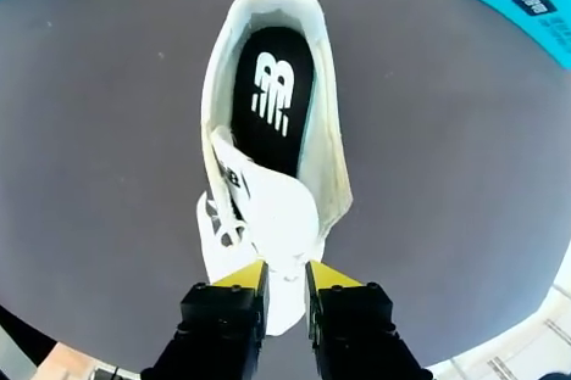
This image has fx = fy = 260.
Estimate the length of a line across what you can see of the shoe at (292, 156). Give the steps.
Actual size ≈ 7.2 cm
Endpoints: (203, 156), (342, 157)
Size in the image = sqrt((342 - 203)^2 + (157 - 156)^2) = 139 px
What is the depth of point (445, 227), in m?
0.271
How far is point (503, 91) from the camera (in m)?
0.244
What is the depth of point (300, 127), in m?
0.185
